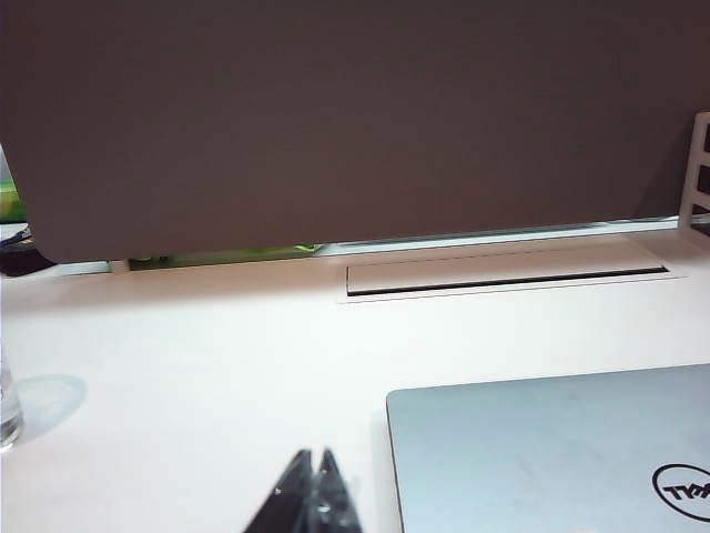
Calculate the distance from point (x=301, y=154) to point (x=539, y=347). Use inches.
About 14.6in

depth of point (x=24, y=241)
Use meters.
About 0.776m

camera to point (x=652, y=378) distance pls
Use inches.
About 14.6in

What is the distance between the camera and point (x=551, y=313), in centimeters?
About 51.2cm

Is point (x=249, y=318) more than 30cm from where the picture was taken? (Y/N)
Y

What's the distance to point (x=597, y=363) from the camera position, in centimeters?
About 42.8cm

